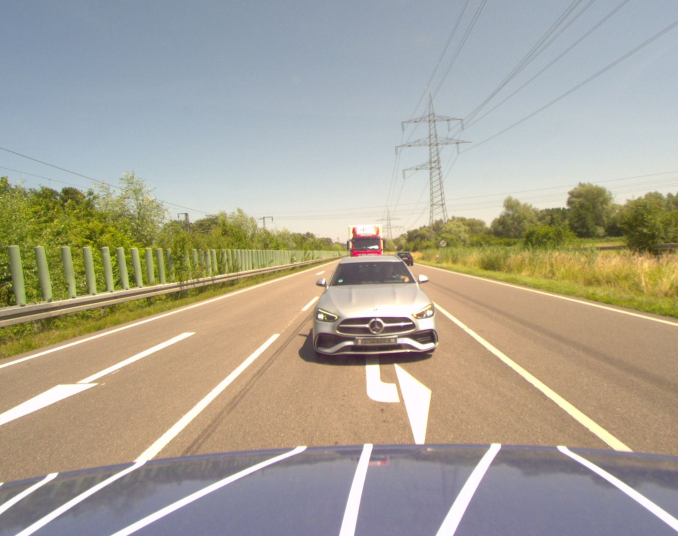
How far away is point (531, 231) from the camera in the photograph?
115 ft

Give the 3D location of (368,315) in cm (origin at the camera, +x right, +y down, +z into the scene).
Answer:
(42, 64, 513)

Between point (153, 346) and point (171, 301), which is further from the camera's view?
point (171, 301)

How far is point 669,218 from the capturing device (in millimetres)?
19810

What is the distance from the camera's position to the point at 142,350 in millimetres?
7344

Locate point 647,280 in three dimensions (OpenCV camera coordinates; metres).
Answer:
(9.41, 0.37, 10.76)

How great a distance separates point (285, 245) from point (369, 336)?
3961cm

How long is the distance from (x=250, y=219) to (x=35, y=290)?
28543mm

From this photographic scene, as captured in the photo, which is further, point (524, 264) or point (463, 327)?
point (524, 264)

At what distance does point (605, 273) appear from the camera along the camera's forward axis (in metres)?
13.0

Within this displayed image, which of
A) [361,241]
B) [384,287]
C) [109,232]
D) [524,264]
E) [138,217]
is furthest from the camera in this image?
[361,241]

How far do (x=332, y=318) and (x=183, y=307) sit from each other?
937 centimetres

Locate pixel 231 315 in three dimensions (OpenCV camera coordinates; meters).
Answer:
(-2.93, 1.32, 10.89)

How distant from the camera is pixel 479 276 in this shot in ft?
65.2

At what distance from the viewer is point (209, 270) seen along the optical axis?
16.4 meters

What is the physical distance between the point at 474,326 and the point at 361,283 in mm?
2609

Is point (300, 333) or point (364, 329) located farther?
point (300, 333)

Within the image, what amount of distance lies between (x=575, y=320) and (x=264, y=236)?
3113cm

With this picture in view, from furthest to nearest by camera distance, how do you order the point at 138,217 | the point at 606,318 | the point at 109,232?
the point at 138,217
the point at 109,232
the point at 606,318

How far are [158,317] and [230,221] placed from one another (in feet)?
80.2

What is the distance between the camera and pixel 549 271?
1647 centimetres

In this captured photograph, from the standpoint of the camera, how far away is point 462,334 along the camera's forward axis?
716 cm

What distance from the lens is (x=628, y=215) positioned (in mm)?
21924
